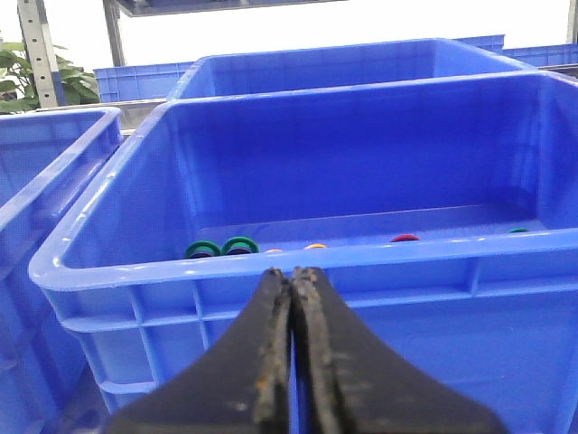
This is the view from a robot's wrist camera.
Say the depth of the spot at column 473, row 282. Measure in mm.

About 216 mm from the camera.

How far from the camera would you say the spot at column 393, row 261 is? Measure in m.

Maybe 0.204 m.

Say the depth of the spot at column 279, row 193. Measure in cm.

I'd say 52.6 cm.

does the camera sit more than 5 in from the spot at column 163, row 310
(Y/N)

Y

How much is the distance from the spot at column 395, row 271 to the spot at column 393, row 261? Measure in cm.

Straight line: 1.0 cm.

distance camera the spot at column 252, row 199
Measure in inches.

20.8 in.

